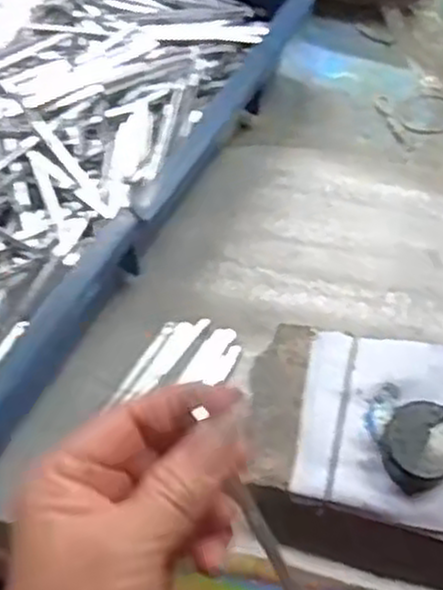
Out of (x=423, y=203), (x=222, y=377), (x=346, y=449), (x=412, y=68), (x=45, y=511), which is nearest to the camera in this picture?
(x=45, y=511)

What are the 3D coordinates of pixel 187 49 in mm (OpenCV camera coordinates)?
(-22, -158, 499)

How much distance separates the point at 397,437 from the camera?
0.376 metres

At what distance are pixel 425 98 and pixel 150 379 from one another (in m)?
0.279

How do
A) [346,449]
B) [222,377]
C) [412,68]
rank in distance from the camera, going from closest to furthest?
[346,449] < [222,377] < [412,68]

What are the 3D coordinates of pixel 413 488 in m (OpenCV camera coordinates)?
(0.094, 0.094, 0.380)

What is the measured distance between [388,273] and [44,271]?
0.200 m

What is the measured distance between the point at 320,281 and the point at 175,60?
0.170 meters

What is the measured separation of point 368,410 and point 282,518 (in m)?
0.078

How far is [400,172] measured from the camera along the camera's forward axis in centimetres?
50.6

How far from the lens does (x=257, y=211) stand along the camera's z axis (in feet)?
1.624

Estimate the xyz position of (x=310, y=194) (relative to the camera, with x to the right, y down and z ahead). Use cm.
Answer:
(5.7, -6.5, 49.6)

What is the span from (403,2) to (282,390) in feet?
1.052

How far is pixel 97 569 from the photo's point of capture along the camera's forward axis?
253 mm

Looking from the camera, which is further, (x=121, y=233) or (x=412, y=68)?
(x=412, y=68)

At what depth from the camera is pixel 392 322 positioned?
0.456 meters

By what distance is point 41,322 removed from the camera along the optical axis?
0.397 metres

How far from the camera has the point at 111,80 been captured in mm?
492

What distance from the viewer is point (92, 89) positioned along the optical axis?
0.489 metres

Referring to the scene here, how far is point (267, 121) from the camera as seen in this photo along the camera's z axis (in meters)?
0.549

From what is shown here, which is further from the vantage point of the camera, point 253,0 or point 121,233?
point 253,0

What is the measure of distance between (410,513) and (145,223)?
198 mm

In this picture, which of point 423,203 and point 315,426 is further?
point 423,203
